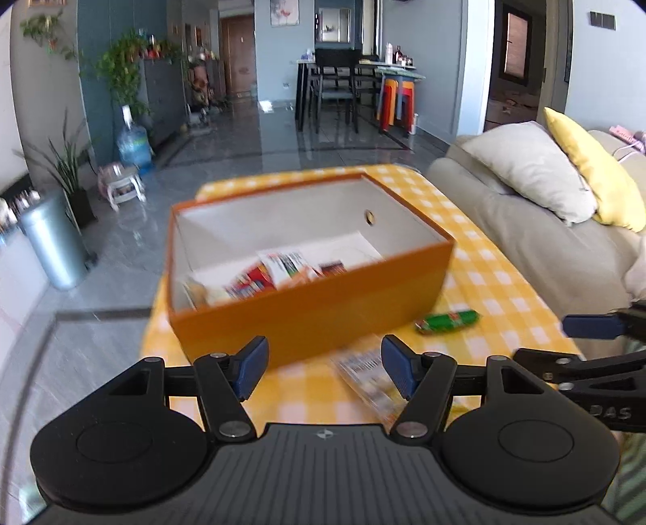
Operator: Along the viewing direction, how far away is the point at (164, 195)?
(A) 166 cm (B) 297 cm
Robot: A
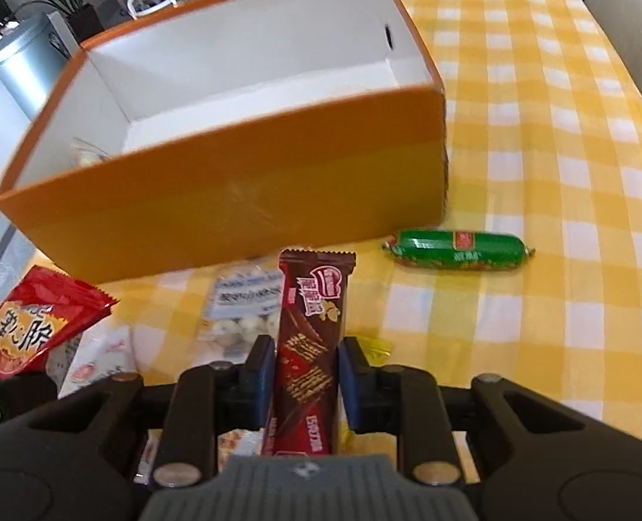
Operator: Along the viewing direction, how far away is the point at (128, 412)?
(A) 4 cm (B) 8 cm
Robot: B
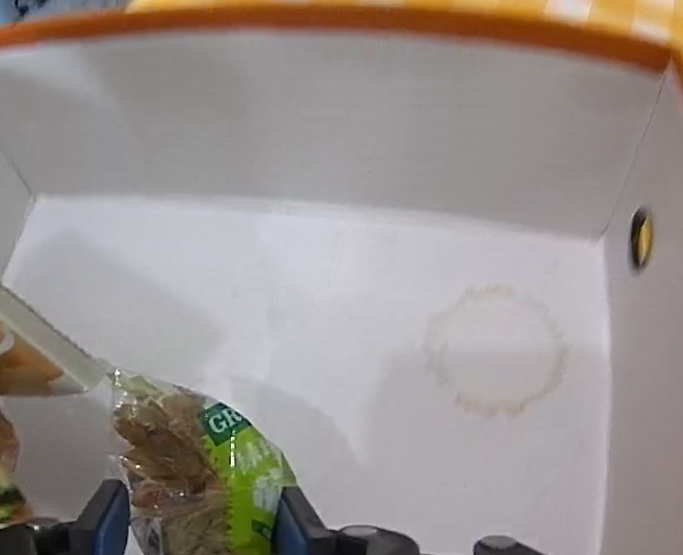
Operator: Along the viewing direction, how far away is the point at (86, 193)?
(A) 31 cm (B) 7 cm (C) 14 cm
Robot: A
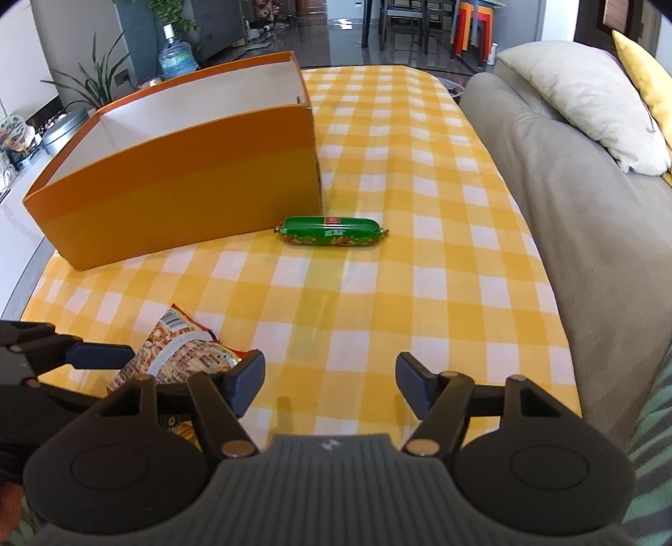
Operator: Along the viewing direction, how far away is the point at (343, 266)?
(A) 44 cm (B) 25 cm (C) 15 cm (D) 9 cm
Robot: B
